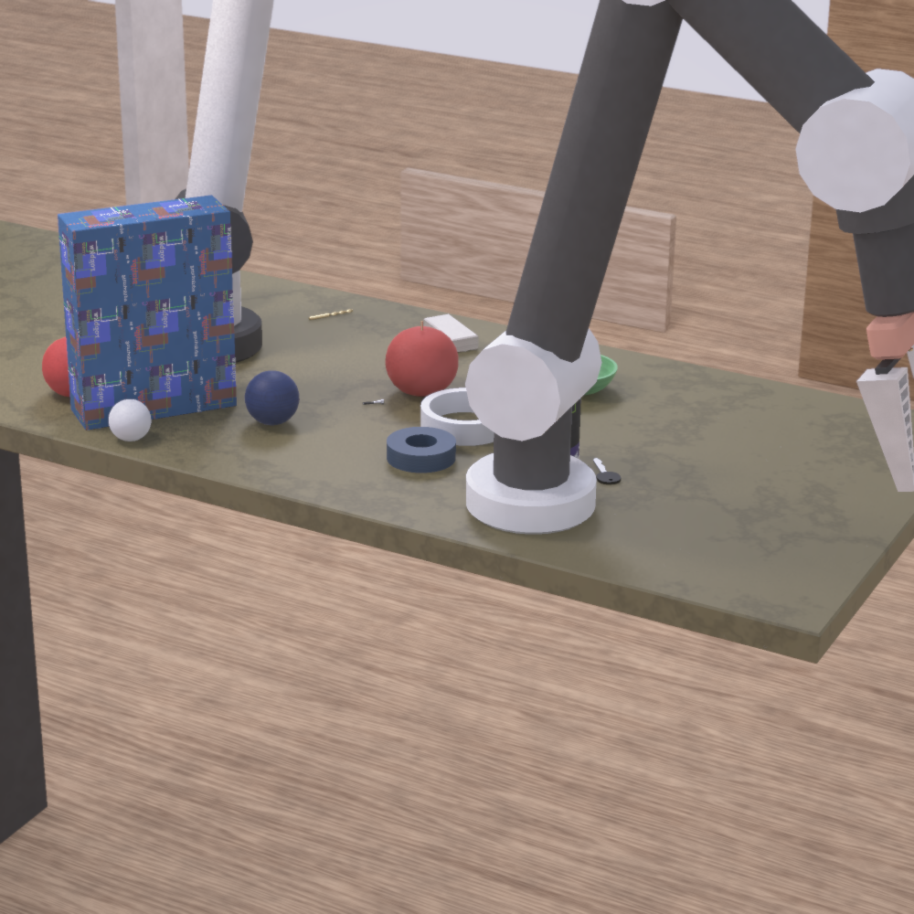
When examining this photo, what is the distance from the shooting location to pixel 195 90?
22.246 ft

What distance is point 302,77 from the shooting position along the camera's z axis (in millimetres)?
6939

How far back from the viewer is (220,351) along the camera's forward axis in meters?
2.277

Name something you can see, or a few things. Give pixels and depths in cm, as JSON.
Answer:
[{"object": "key", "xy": [605, 474], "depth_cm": 216.1}]

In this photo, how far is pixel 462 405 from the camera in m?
2.299

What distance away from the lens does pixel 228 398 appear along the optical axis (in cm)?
230.2

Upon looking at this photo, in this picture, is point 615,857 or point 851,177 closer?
point 851,177

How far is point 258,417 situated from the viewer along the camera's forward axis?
7.366 ft

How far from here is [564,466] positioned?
206.2cm

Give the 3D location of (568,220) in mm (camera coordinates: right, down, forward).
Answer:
(98, -208, 1925)

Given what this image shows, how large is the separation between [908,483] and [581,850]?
56.11 inches

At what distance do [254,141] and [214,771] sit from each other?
10.782 ft

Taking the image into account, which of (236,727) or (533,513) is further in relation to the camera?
(236,727)

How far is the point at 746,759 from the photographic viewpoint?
338.6 cm

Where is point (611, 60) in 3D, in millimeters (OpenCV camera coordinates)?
(131, -335, 1849)

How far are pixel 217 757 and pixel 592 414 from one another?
129.5 centimetres

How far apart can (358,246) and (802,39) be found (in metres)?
3.760
